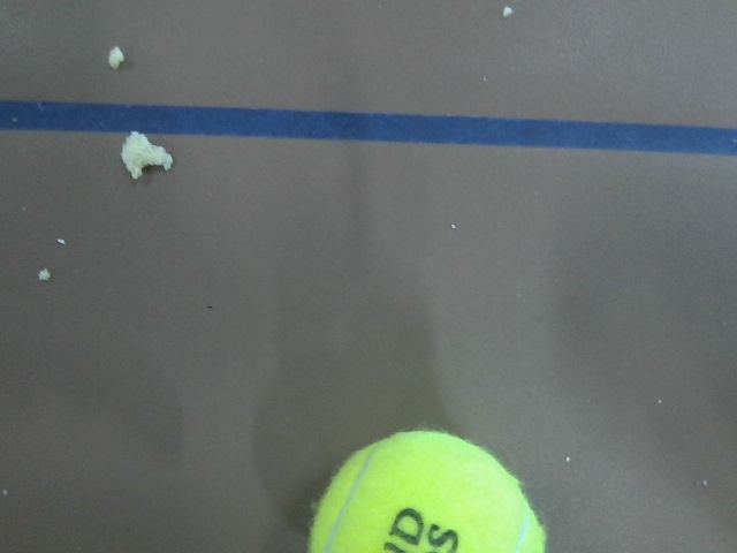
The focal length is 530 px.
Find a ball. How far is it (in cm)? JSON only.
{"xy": [475, 513], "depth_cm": 13.3}
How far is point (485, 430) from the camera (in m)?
0.190
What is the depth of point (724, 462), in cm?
19.3
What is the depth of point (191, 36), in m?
0.185
